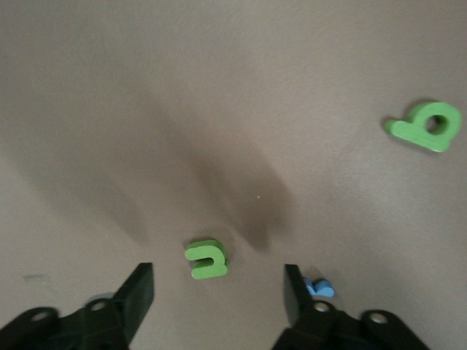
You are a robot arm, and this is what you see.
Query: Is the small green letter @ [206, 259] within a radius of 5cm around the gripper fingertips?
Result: Yes.
